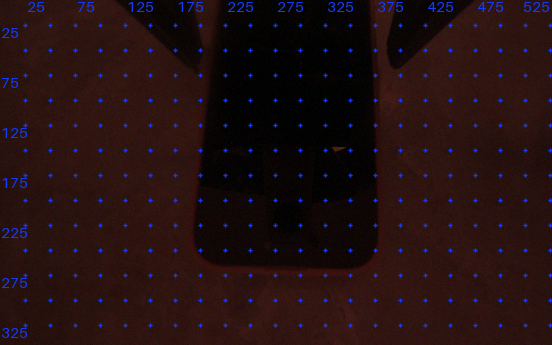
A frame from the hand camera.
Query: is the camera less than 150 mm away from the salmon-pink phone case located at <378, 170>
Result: yes
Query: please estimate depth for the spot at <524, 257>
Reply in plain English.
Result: The distance between the lens and the spot at <524, 257> is 82 mm.
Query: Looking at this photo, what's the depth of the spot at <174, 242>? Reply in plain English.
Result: In camera coordinates, the spot at <174, 242> has a depth of 94 mm.
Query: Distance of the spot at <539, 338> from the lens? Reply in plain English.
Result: The range from the camera to the spot at <539, 338> is 76 mm.
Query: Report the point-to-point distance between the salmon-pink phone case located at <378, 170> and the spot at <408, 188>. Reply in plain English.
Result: The salmon-pink phone case located at <378, 170> and the spot at <408, 188> are 19 mm apart.
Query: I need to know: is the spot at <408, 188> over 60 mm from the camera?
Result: yes
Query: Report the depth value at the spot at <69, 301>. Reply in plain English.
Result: The spot at <69, 301> lies at roughly 93 mm from the camera.
